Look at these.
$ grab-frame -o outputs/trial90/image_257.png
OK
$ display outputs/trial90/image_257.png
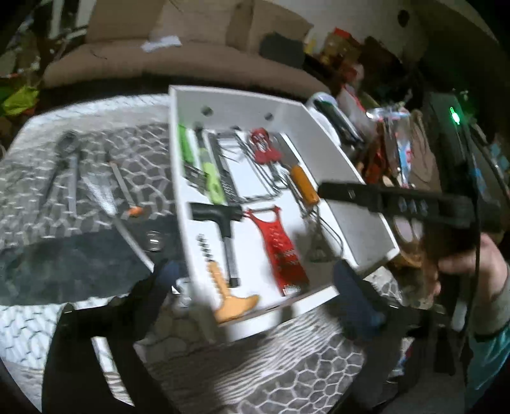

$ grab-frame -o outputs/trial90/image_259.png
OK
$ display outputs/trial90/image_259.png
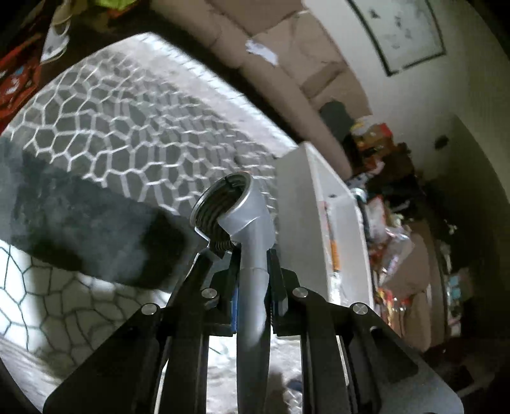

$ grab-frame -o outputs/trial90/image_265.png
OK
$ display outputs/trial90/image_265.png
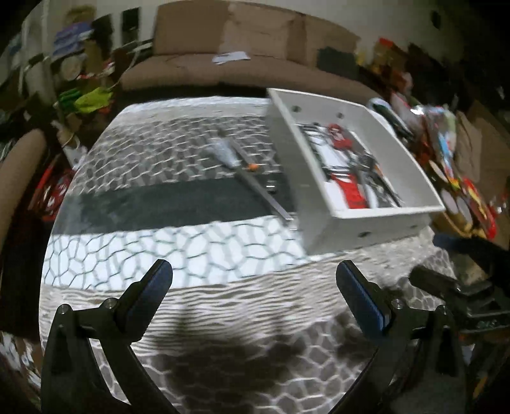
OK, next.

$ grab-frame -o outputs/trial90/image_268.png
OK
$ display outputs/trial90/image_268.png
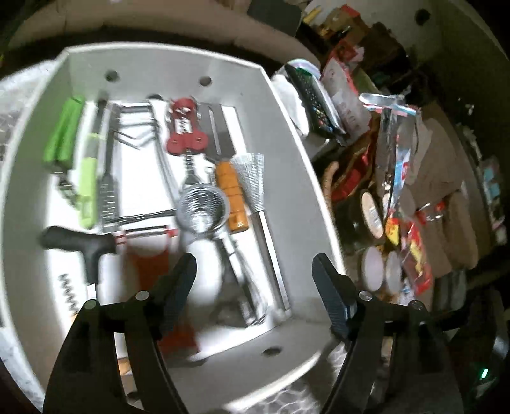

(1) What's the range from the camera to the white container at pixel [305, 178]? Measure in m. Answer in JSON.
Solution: {"answer_m": 0.223}
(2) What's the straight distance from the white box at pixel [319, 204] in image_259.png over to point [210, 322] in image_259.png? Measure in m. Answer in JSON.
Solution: {"answer_m": 0.295}
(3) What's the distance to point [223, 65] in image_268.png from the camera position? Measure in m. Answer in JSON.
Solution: {"answer_m": 0.236}
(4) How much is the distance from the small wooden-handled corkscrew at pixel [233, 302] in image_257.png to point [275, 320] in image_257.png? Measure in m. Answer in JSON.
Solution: {"answer_m": 0.088}
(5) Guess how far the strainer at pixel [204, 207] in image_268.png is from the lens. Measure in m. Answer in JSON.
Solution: {"answer_m": 0.200}
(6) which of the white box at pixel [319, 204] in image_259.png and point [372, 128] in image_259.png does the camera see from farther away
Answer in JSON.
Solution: {"answer": "point [372, 128] in image_259.png"}
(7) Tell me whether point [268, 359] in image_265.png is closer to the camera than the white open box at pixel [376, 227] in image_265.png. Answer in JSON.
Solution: {"answer": true}
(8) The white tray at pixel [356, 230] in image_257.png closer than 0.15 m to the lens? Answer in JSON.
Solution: {"answer": false}
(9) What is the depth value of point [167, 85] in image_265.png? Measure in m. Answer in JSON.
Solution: {"answer_m": 0.830}
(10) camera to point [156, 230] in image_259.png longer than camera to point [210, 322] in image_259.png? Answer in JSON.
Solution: {"answer": true}
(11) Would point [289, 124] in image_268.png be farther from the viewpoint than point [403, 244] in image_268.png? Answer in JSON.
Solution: {"answer": false}
